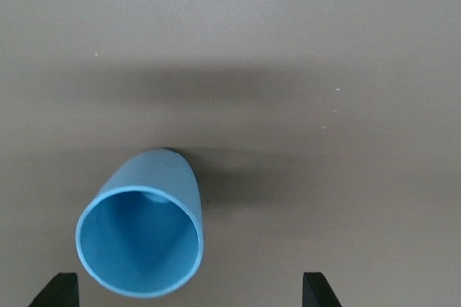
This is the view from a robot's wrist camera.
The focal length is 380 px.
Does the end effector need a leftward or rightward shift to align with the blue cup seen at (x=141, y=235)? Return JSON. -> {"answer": "left"}
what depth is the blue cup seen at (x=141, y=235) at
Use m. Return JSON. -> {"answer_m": 0.303}
